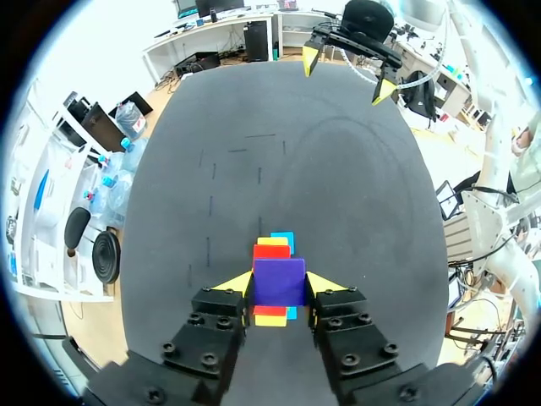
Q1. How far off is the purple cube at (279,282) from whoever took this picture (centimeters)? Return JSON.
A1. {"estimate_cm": 10}

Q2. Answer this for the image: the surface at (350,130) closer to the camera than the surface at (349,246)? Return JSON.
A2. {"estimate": false}

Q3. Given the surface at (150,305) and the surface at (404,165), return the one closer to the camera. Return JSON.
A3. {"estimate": "surface at (150,305)"}

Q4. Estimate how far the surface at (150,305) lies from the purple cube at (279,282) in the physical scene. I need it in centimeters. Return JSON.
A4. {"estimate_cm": 29}

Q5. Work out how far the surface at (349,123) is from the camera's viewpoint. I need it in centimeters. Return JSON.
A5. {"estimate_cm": 34}

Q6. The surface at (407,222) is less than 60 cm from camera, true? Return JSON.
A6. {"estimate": true}

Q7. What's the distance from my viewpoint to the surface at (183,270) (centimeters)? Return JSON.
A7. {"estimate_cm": 25}

